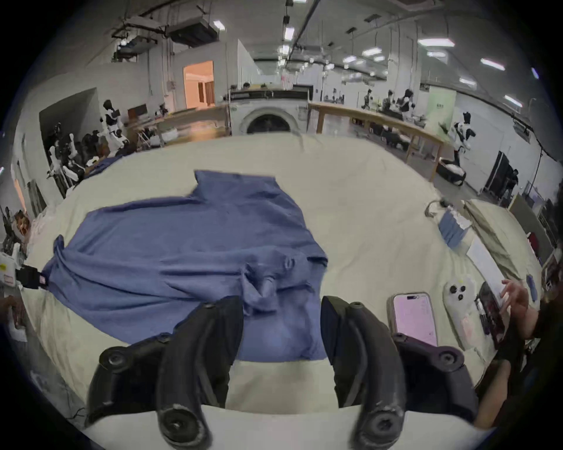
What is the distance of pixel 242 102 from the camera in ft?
3.208

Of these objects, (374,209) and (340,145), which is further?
(340,145)

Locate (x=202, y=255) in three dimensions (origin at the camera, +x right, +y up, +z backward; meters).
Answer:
(-0.114, -0.044, -0.221)

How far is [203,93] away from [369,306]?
24.100 ft

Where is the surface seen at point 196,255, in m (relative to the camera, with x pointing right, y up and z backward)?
(-0.124, -0.045, -0.220)

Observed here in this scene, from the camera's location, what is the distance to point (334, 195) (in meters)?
0.365

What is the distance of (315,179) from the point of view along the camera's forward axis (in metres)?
0.415

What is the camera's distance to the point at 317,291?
197 millimetres

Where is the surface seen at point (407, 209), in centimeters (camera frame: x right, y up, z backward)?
(32.0, 3.9, -34.5)

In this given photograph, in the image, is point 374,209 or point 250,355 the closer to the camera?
point 250,355

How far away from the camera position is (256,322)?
0.553ft

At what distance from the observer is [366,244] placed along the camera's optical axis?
26.3cm

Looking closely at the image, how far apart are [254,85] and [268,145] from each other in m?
7.307

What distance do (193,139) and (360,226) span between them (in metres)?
1.715

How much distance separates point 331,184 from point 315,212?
5.11 inches

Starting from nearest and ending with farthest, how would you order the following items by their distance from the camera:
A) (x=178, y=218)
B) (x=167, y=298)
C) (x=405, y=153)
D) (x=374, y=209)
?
(x=167, y=298) → (x=178, y=218) → (x=374, y=209) → (x=405, y=153)

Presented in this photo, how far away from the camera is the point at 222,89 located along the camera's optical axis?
4.205 meters

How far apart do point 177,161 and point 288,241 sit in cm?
57.9

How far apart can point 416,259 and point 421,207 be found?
0.725ft

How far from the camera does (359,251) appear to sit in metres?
0.253

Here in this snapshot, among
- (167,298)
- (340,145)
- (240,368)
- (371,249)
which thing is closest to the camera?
(240,368)

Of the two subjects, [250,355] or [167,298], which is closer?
[250,355]

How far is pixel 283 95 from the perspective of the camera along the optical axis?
967 millimetres
